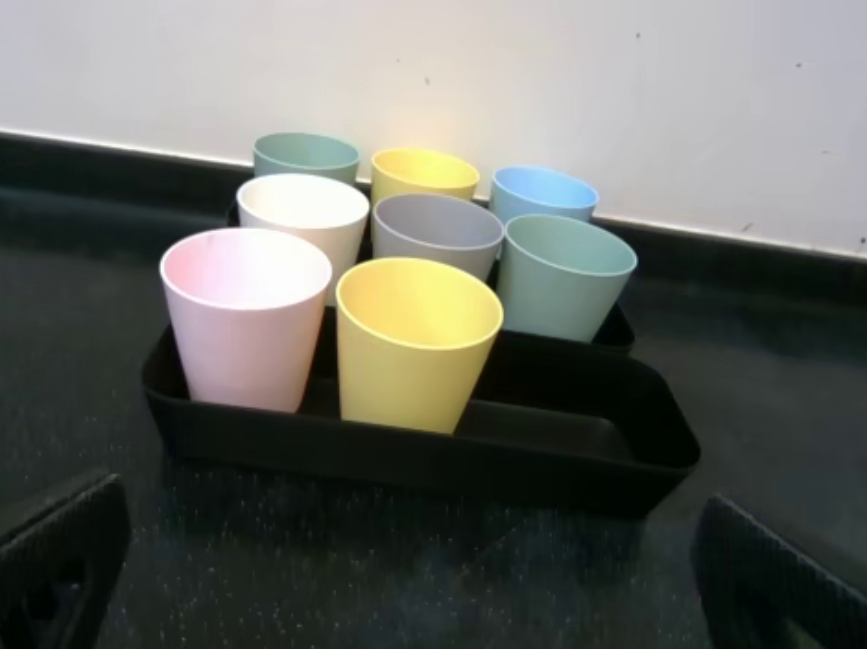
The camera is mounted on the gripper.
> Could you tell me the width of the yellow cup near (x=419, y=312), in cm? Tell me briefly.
For the yellow cup near (x=419, y=312), the width is 6.8 cm.
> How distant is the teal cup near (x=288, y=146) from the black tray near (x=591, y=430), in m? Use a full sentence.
Taking depth into account, the black tray near (x=591, y=430) and the teal cup near (x=288, y=146) are 0.301 m apart.
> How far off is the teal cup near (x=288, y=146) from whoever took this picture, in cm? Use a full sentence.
The distance from the camera to the teal cup near (x=288, y=146) is 46.1 cm.
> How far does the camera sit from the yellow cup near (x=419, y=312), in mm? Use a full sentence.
Relative to the camera, the yellow cup near (x=419, y=312) sits at a depth of 323 mm.
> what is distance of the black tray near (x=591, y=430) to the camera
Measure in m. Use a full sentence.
The range from the camera to the black tray near (x=591, y=430) is 0.353 m.
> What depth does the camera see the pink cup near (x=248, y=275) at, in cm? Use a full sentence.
The camera is separated from the pink cup near (x=248, y=275) by 31.5 cm.
